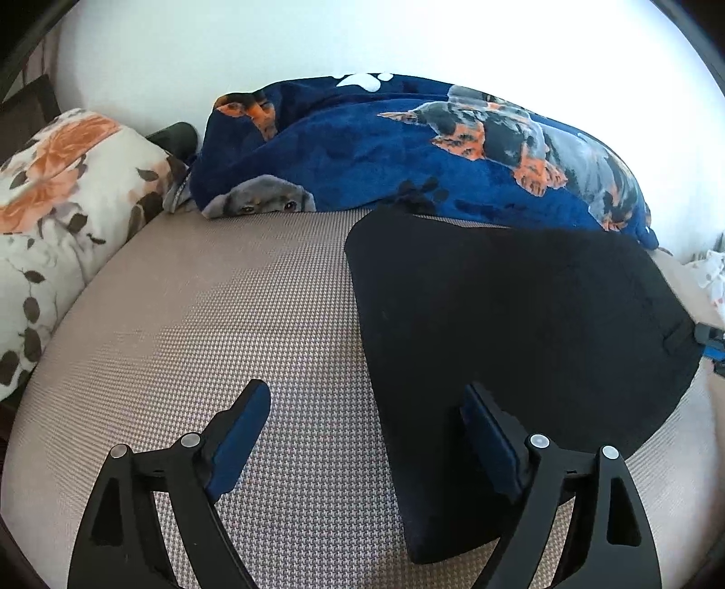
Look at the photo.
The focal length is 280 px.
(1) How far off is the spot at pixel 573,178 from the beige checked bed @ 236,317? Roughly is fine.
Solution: 41cm
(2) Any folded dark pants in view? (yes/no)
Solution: yes
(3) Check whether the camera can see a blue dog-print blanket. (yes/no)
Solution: yes
